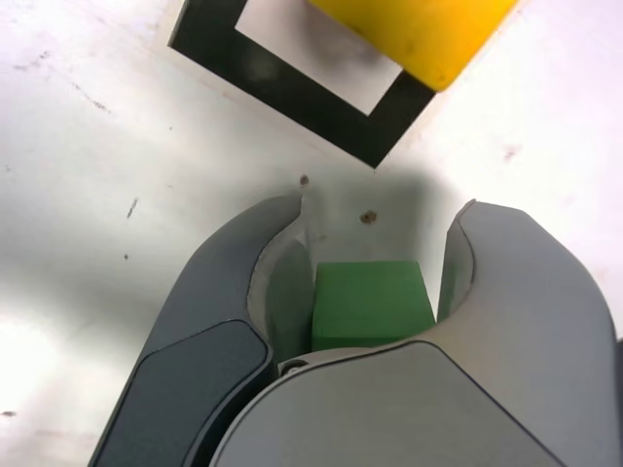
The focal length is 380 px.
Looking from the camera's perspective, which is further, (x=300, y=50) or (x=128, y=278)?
(x=128, y=278)

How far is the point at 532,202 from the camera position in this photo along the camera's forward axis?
18.8cm

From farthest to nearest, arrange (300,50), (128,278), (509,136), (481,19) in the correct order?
(128,278), (509,136), (300,50), (481,19)

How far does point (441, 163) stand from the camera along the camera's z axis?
6.79 inches

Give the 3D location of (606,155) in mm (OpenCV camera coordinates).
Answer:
(138, -37, 174)

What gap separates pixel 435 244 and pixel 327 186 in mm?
69

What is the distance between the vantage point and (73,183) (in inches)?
6.63

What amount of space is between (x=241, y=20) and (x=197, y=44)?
0.73 inches

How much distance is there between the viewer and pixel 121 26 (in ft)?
0.437

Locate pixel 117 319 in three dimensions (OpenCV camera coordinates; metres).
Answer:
(-0.113, 0.050, 0.222)

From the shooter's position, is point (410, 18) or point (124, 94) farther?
point (124, 94)

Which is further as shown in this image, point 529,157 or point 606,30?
point 529,157

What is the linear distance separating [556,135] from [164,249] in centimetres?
19.2

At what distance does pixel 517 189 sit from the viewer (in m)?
0.183

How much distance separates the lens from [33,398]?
0.869 feet

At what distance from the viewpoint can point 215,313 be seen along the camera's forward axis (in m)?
0.077

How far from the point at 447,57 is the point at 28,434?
14.97 inches

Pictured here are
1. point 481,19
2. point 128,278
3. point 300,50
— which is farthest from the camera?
point 128,278

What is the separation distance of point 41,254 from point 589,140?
0.268 metres

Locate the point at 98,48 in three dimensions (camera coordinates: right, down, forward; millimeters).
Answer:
(-76, -68, 137)

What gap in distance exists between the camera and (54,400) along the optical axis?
0.268 metres

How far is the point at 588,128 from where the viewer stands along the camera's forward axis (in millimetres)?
166

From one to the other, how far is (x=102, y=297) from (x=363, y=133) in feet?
0.546
